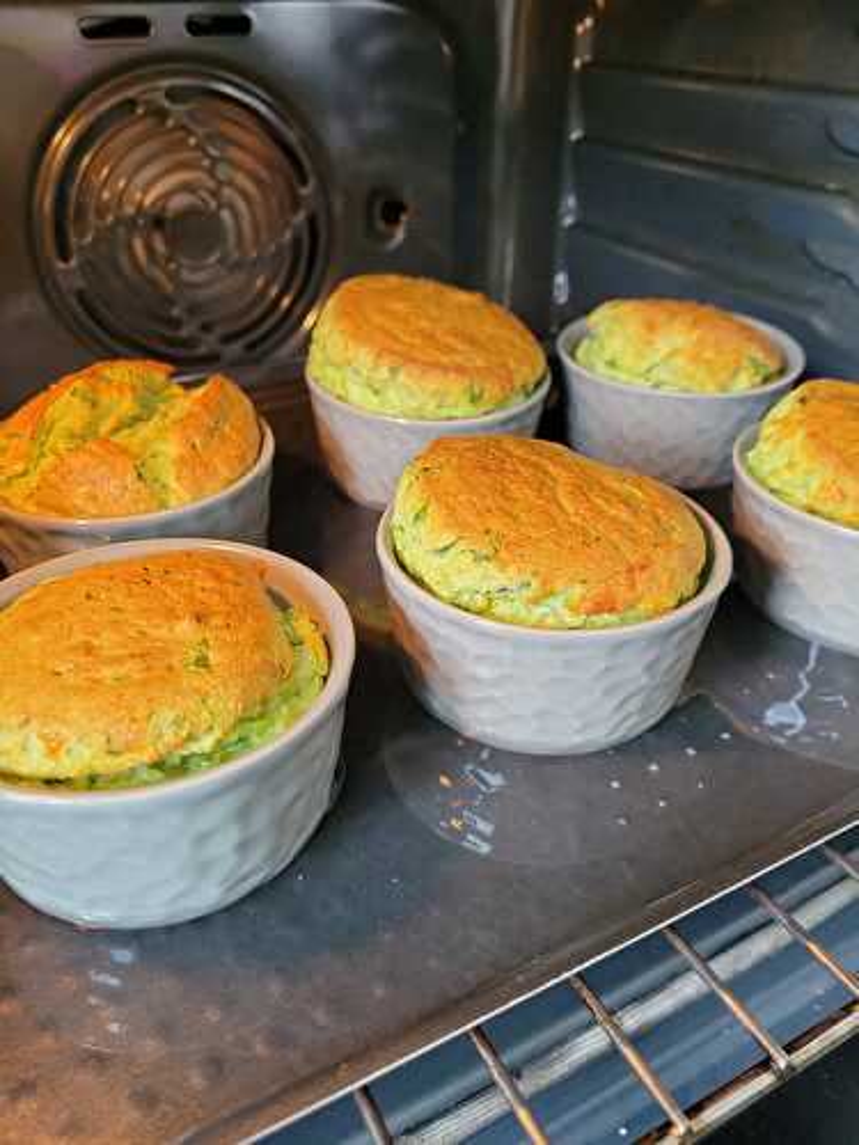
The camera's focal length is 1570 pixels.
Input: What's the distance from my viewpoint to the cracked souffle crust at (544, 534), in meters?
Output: 0.456 m
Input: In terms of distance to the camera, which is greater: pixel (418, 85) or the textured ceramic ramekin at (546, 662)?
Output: pixel (418, 85)
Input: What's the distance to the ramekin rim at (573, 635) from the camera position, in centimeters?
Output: 43.7 cm
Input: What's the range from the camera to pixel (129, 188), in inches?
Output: 23.0 in
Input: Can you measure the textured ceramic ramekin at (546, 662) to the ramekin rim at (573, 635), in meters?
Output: 0.012 m
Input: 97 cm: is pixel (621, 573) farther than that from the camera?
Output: no
